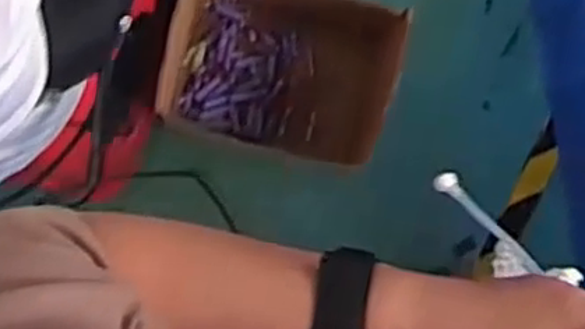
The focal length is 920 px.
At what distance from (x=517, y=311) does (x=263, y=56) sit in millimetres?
1047

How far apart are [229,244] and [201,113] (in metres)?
1.004

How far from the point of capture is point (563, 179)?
1.433 m

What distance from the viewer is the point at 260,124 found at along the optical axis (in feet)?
4.758

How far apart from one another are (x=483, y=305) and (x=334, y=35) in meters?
1.025

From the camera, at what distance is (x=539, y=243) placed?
4.739 feet

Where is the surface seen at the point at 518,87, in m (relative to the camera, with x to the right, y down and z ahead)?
(0.367, -0.126, 1.488)

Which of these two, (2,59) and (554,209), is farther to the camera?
(554,209)

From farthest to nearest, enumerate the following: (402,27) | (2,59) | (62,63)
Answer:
(402,27) → (62,63) → (2,59)

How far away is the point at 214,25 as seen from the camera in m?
1.437

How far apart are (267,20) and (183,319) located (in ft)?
3.463

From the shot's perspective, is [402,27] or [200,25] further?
[200,25]

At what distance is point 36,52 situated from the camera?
2.532ft

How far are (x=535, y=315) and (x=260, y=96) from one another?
3.414ft

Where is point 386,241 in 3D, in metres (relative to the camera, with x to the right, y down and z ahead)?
(0.143, 0.119, 1.408)

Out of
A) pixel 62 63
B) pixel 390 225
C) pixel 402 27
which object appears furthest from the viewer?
pixel 390 225

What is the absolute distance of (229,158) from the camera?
135.8cm

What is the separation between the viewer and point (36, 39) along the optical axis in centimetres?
77.4

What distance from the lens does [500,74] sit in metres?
1.478

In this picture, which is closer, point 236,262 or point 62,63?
point 236,262

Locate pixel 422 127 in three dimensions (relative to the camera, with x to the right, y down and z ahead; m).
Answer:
(0.202, -0.058, 1.426)

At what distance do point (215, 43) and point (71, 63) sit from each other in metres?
0.630

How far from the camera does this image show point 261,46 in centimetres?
144.3
